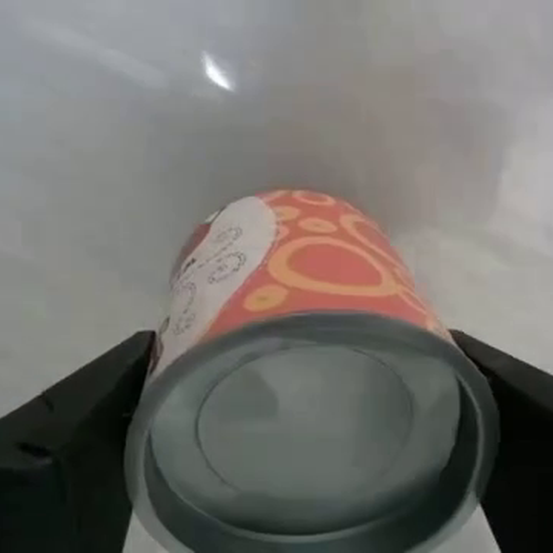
- The gripper tips — how far from the orange-patterned can @ (306,383)?
- ~2.5 cm
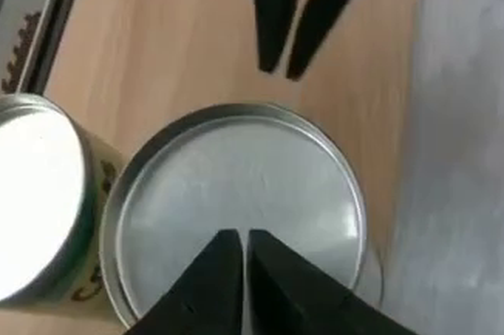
- The gripper tips — how far from the light wooden shelf board @ (164,22)?
- ~19.5 cm
